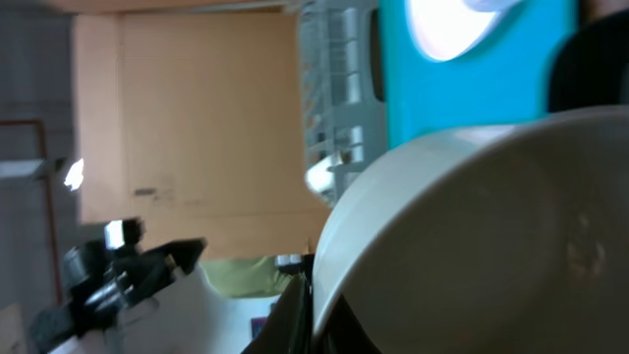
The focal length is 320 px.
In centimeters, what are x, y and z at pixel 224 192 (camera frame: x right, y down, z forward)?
(-28.7, 5.5, 105.0)

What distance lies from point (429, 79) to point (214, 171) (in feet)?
2.674

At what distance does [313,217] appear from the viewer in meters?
1.083

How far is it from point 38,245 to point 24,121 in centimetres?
118.9

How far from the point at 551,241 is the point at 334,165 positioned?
1.320 ft

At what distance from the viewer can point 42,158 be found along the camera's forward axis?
3012 mm

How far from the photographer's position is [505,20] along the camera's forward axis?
0.253 metres

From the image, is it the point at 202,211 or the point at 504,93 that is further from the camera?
the point at 202,211

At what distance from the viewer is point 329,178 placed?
0.660 meters

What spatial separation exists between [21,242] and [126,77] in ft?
10.303

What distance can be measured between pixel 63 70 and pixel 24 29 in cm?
47.0

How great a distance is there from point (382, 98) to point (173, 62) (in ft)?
2.588

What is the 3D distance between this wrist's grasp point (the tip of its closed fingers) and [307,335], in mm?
27

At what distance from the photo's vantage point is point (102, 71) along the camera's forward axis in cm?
100.1

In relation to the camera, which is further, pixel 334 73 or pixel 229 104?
pixel 229 104

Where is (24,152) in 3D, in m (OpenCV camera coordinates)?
(-2.726, -0.215, 2.991)

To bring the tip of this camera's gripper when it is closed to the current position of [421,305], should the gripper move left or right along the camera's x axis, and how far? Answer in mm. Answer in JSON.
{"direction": "right", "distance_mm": 44}

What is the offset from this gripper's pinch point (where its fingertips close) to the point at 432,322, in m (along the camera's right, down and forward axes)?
(0.049, 0.024, 0.033)

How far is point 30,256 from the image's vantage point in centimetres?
305.2

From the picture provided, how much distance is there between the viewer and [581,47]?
0.511 feet

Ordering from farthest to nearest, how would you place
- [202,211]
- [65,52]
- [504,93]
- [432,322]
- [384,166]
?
[65,52] → [202,211] → [504,93] → [432,322] → [384,166]

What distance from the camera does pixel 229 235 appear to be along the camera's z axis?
105.8 cm

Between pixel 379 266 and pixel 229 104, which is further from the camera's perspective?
pixel 229 104

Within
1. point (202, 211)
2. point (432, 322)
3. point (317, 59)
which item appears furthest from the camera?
point (202, 211)

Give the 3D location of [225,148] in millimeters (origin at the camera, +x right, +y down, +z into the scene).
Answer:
(-282, -87, 1045)

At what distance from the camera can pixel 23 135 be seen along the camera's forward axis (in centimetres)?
297.9

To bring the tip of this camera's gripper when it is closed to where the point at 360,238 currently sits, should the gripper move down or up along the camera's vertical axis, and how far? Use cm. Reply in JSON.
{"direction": "up", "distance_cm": 2.1}
